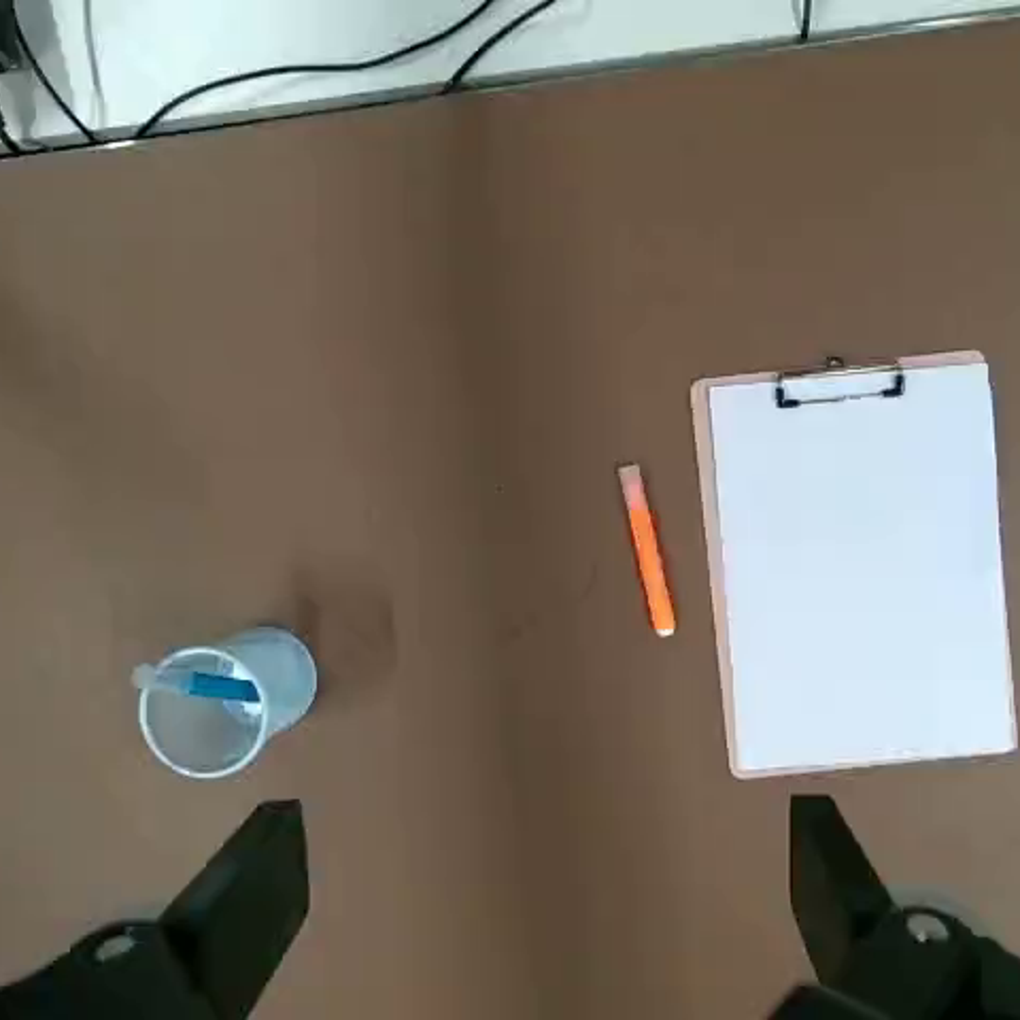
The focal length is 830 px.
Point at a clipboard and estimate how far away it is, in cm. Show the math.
Location: (848, 477)
Edges: (837, 357), (876, 763)
Span in pixels = √((876 - 837)² + (763 - 357)²) = 408 px
Real span ≈ 31.4 cm
Distance from the camera = focal length × real span / span in pixels = 830 × 31.4 / 408 = 63.9 cm
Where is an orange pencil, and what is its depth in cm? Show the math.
Location: (632, 483)
Edges: (628, 467), (666, 637)
Span in pixels = √((666 - 628)² + (637 - 467)²) = 174 px
Real span ≈ 13.4 cm
Distance from the camera = focal length × real span / span in pixels = 830 × 13.4 / 174 = 63.9 cm
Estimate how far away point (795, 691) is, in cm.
63.5
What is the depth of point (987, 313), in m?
0.62
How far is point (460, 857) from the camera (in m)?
0.65
